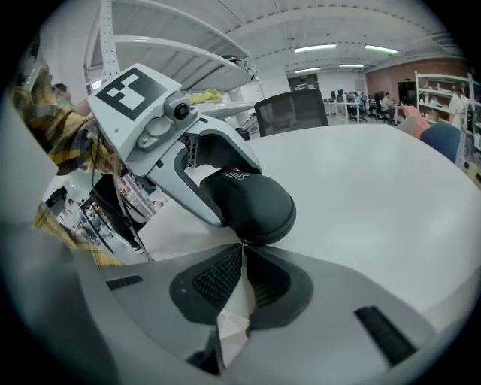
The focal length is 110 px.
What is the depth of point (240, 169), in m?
0.159
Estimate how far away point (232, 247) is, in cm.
7.7
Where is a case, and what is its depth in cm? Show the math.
Position in the image: (252, 202)
Endpoints: (226, 221), (278, 183)
Span in the image = √((278 - 226)² + (221 - 183)²) = 64 px
Physical span ≈ 6.9 cm
Depth = focal length · physical span / span in the image = 110 · 6.9 / 64 = 11.9 cm
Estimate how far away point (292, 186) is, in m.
0.186
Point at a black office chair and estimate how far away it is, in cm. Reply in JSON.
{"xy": [289, 112], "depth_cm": 67.9}
